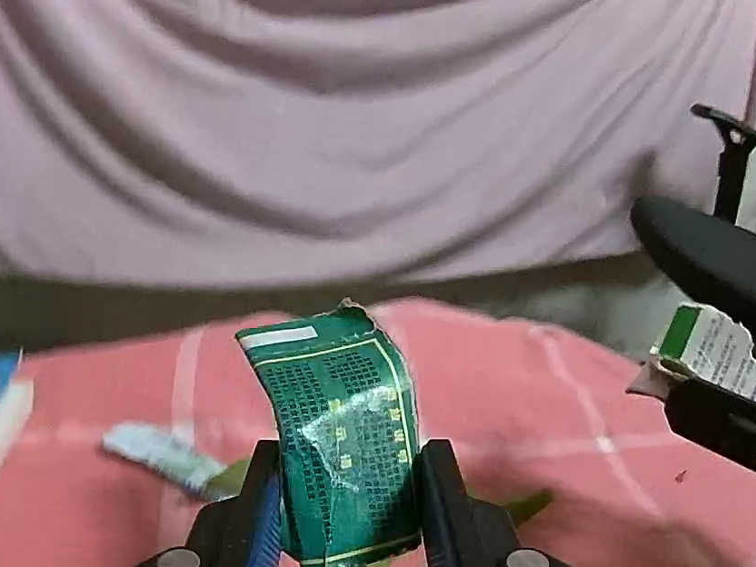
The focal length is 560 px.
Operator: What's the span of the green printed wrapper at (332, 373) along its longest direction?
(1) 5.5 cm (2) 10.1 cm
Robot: 1
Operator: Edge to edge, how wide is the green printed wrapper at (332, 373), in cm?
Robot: 2.9 cm.
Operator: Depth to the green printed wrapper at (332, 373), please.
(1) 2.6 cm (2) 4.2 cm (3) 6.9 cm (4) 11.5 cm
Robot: 4
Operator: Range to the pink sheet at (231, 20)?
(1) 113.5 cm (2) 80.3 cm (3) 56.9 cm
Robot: 2
